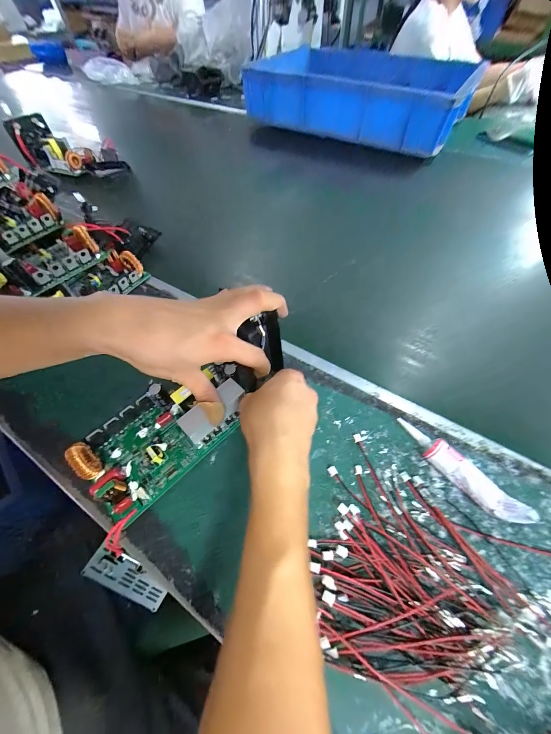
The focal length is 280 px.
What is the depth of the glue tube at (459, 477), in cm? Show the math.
Edges: (397, 418), (532, 523)
Actual span ≈ 17.0 cm
Apparent span = √((532 − 397)² + (523 − 418)²) = 171 px
Distance from the camera = focal length × actual span / apparent span = 280 × 17.0 / 171 = 27.8 cm
